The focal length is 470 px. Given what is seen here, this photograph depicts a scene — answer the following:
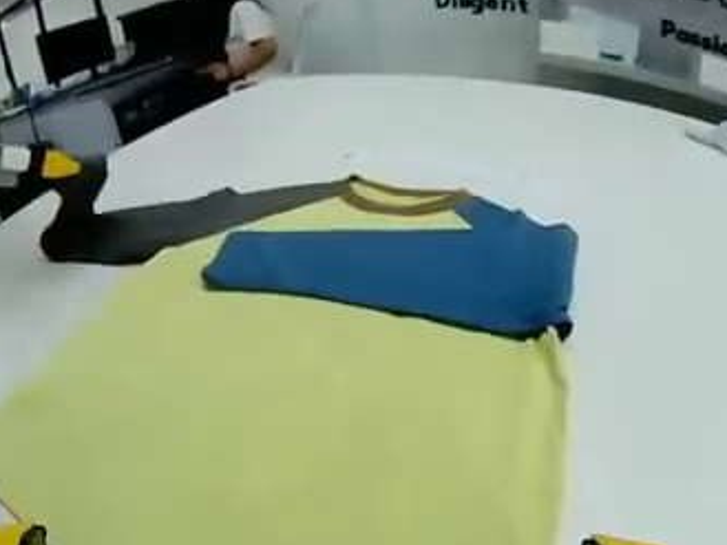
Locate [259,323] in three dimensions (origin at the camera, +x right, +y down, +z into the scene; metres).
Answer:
(-0.072, 0.035, 0.316)

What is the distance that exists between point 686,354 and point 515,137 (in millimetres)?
442

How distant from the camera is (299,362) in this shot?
0.927 ft

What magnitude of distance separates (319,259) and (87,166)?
0.264 meters

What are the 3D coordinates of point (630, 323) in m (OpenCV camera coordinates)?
(0.196, 0.031, 0.299)

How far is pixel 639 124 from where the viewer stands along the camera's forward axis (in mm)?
739

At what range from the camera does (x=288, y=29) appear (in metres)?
2.340

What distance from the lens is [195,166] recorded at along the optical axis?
0.617 m

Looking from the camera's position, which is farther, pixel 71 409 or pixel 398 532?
pixel 71 409

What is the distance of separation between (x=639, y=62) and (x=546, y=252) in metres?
2.501

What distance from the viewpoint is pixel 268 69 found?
214.4 cm

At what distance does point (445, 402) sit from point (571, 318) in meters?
0.122

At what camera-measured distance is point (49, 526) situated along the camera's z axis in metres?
0.182

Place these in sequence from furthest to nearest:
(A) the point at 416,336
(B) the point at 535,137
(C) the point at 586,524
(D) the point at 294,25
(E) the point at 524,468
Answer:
1. (D) the point at 294,25
2. (B) the point at 535,137
3. (A) the point at 416,336
4. (E) the point at 524,468
5. (C) the point at 586,524

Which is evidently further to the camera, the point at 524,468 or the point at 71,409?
the point at 71,409

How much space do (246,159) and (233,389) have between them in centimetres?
42.4

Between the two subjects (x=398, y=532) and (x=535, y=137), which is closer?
(x=398, y=532)

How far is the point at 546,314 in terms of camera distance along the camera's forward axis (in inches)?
11.44

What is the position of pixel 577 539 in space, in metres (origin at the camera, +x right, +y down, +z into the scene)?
(0.105, 0.119, 0.176)

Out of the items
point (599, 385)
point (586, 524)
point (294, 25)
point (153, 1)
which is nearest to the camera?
point (586, 524)

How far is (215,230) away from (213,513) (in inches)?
11.61

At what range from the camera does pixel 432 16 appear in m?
2.380

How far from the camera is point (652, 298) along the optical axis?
0.320 metres
